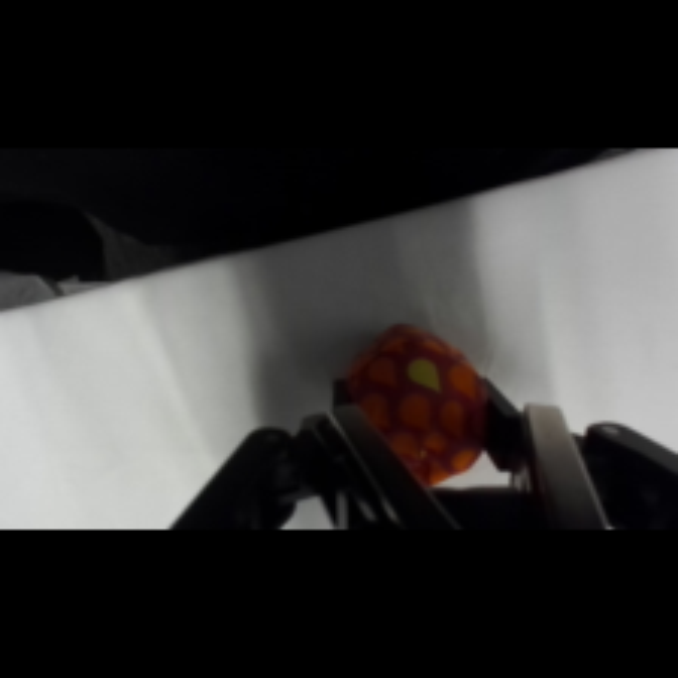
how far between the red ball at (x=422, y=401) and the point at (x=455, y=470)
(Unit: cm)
2.9cm
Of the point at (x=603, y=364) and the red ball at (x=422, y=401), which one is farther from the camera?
the point at (x=603, y=364)
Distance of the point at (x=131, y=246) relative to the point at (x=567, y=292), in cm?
111.0cm
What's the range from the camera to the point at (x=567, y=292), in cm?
17.5cm
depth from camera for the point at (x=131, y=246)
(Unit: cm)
101.3cm
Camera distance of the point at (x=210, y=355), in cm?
17.5cm
